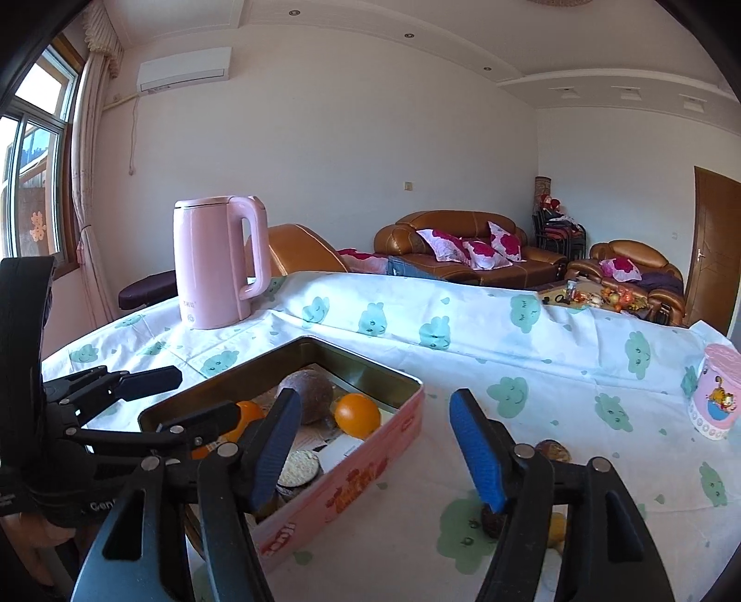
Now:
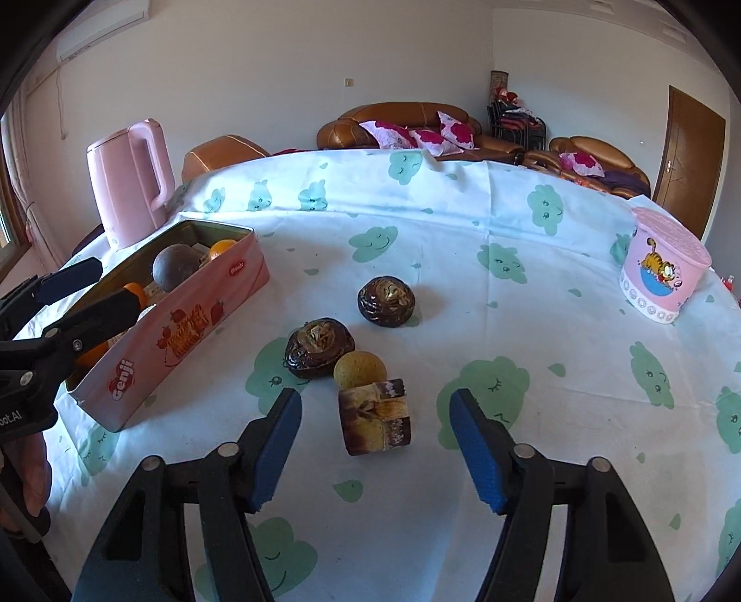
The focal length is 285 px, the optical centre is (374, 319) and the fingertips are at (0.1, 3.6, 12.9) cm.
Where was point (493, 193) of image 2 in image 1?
[600, 344]
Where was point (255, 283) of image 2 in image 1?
[413, 435]
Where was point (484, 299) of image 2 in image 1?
[610, 452]
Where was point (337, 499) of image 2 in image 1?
out of view
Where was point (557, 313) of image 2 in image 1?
[655, 454]
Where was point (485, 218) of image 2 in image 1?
[594, 369]
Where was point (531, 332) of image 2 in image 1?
[642, 474]
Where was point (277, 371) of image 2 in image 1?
[467, 533]
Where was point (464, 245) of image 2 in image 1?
[583, 398]
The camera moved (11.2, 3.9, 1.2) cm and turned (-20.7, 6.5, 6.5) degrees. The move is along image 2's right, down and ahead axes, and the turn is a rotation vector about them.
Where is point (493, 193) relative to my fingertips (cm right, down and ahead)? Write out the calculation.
Match in image 1: (600, 344)
Lens distortion: too large to triangulate
Depth ≈ 27.6 cm
Right of the camera ≈ 13.4 cm
Down from the camera ≈ -14.1 cm
From the fingertips = (right, down, depth) - fingertips = (13.4, -14.1, 27.6) - (0.1, 3.6, 12.9) = (13.3, -17.7, 14.7) cm
Is that point where the fingertips would close? no
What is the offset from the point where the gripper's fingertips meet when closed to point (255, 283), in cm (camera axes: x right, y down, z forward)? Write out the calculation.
Match in image 1: (413, 435)
Lens distortion: too large to triangulate
Depth ≈ 22.4 cm
Right of the camera ≈ -9.9 cm
Down from the camera ≈ -3.0 cm
From the fingertips = (right, down, depth) - fingertips = (-9.9, -3.0, 22.4) - (0.1, 3.6, 12.9) = (-10.0, -6.6, 9.5) cm
Is that point where the fingertips would close? no
